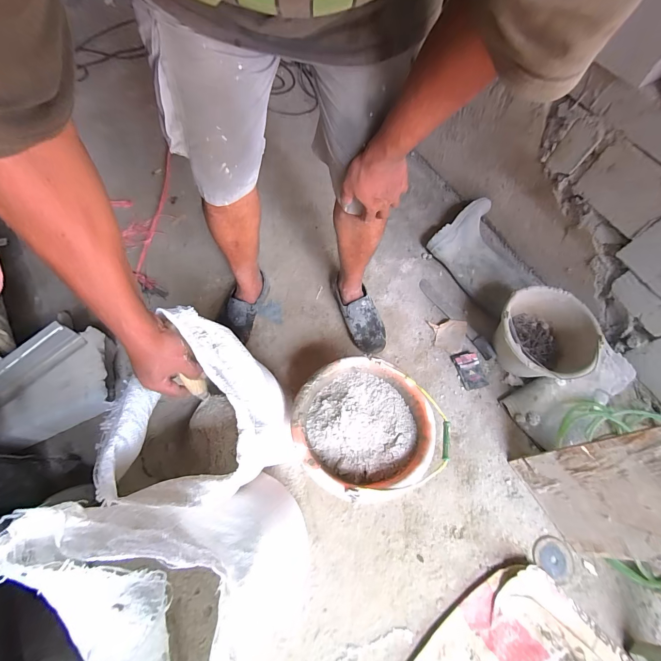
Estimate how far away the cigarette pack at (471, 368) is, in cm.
89.4
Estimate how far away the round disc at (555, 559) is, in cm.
71.7
